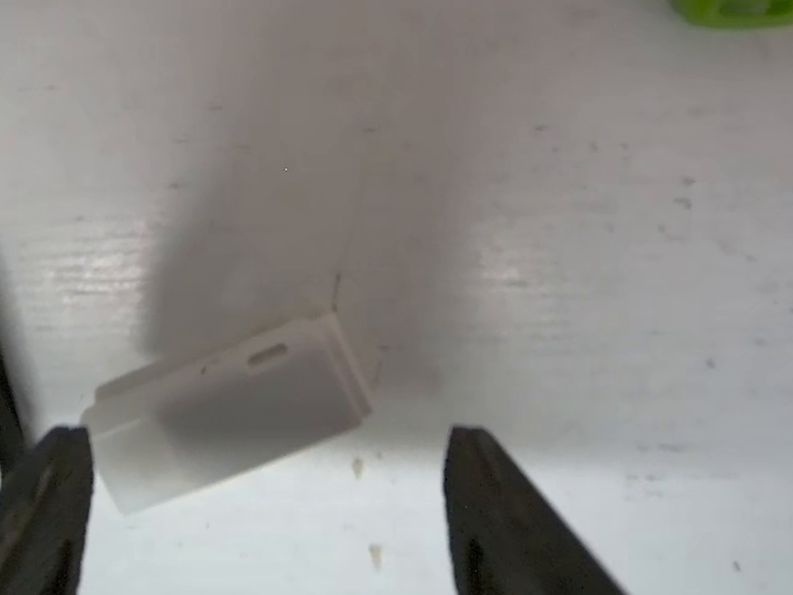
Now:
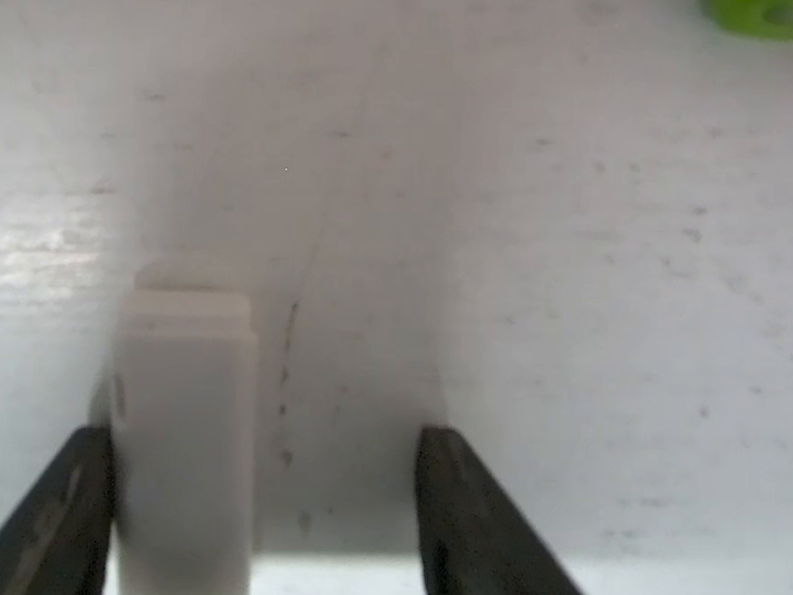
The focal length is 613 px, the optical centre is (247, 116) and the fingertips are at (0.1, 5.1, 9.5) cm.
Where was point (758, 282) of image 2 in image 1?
[750, 243]
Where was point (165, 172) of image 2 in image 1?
[226, 168]
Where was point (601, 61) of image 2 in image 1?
[587, 56]
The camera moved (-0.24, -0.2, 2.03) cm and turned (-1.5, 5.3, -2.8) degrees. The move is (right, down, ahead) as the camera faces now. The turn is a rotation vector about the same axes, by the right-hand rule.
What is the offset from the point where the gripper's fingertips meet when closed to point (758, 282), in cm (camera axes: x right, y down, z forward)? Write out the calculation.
Match in image 1: (750, 243)
Lens distortion: small
With the camera's turn undone = (750, 243) rotated by (1.5, -5.3, 2.8) degrees = (654, 240)
Disparity in x = 654 - 758 = -104 px
Pixels from centre = 654 - 247 = 407 px
Depth = (focal length · move right - pixels from centre · move ahead) / disparity = (613 · (-0.24) - 407 · 2.03) / (-104) = (-147.12 - 826.21) / (-104) = -973.33 / (-104) = 9.4 cm
Right of the camera = (x - centre x) · depth / focal length = (758 - 247) · 9.4 / 613 = 7.8 cm
Down from the camera = (y - centre y) · depth / focal length = (282 - 116) · 9.4 / 613 = 2.5 cm
From the fingertips = (right, down, depth) - fingertips = (7.8, 2.5, 9.4) - (0.1, 5.1, 9.5) = (7.7, -2.6, -0.1) cm
Would closing now pinch that exact spot? no
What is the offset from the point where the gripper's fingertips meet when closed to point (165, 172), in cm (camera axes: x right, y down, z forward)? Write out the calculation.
Match in image 1: (226, 168)
Lens distortion: small
With the camera's turn undone = (226, 168) rotated by (1.5, -5.3, 2.8) degrees = (167, 150)
Disparity in y = 150 - 172 = -22 px
Pixels from centre = 150 - 116 = 34 px
Depth = (focal length · move down - pixels from centre · move ahead) / disparity = (613 · (-0.2) - 34 · 2.03) / (-22) = (-122.6 - 69.02) / (-22) = -191.62 / (-22) = 8.7 cm
Right of the camera = (x - centre x) · depth / focal length = (165 - 247) · 8.7 / 613 = -1.2 cm
Down from the camera = (y - centre y) · depth / focal length = (172 - 116) · 8.7 / 613 = 0.8 cm
From the fingertips = (right, down, depth) - fingertips = (-1.2, 0.8, 8.7) - (0.1, 5.1, 9.5) = (-1.3, -4.3, -0.8) cm
Would closing now pinch that exact spot? no
